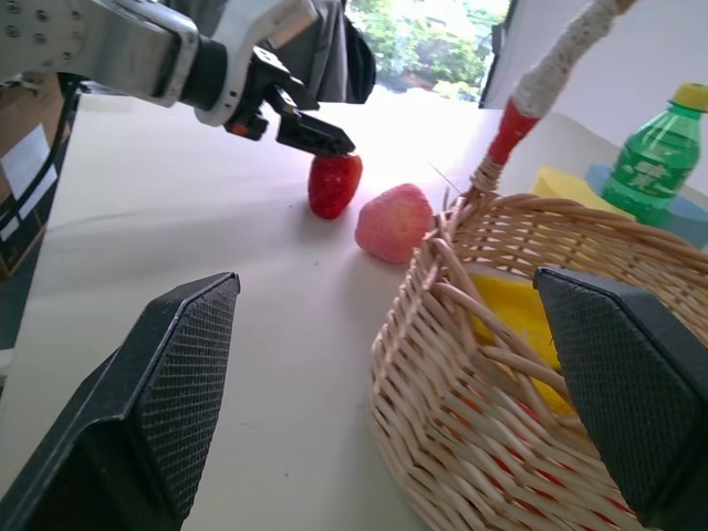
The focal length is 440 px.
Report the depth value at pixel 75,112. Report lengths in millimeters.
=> 493 mm.
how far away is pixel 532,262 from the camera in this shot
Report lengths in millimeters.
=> 309 mm.
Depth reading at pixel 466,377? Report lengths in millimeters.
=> 160 mm.
